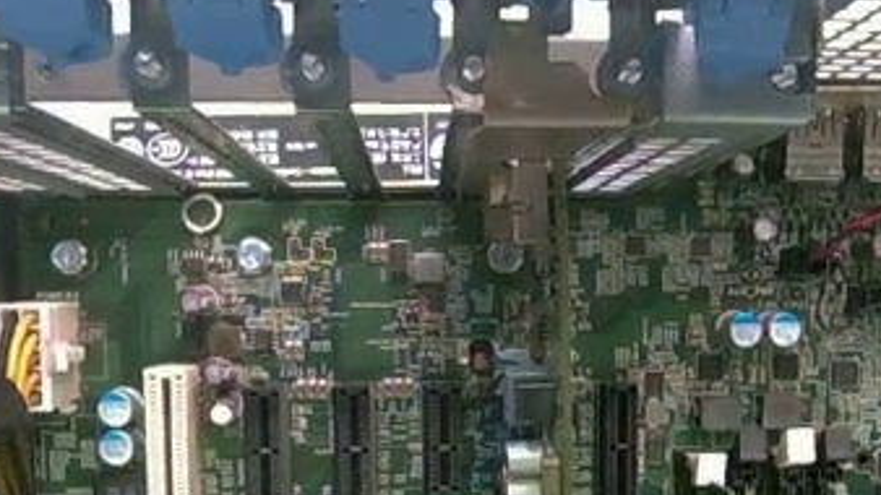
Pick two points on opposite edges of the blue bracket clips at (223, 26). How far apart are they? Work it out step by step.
Real size ≈ 1.3 cm
Edge pixels: (173, 26), (282, 26)
Size in pixels = 282 - 173 = 109 px
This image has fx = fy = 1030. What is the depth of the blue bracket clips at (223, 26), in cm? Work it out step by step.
Distance from the camera = focal length * real size / size in pixels = 1030 * 1.3 / 109 = 12.3 cm
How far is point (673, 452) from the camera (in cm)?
24.7
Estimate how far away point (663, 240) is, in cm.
24.4
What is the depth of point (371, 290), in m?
0.240
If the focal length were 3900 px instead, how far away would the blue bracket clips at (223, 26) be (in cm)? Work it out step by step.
Distance from the camera = focal length * real size / size in pixels = 3900 * 1.3 / 109 = 46.5 cm
